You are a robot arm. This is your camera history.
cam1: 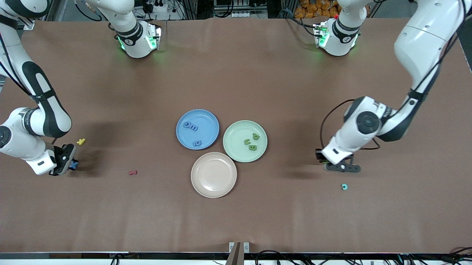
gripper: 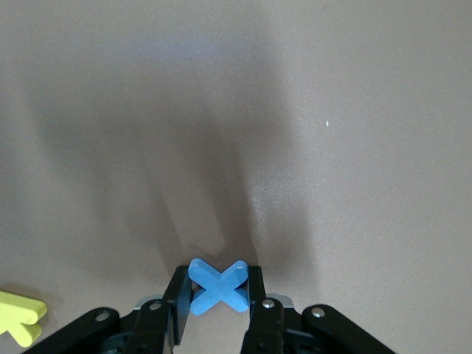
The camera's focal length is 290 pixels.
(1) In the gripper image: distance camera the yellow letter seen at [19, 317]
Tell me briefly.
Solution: The depth is 14.7 cm.
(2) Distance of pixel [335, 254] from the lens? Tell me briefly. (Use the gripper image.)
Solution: I'd estimate 15.4 cm.
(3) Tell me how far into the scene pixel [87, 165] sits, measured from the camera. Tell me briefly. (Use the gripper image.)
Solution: 14.2 cm or so.
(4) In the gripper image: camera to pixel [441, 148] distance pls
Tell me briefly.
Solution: Roughly 14.8 cm.
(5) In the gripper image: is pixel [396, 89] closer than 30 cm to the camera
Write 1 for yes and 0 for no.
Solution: 1
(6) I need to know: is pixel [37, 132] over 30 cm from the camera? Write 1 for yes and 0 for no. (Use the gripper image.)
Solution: 0
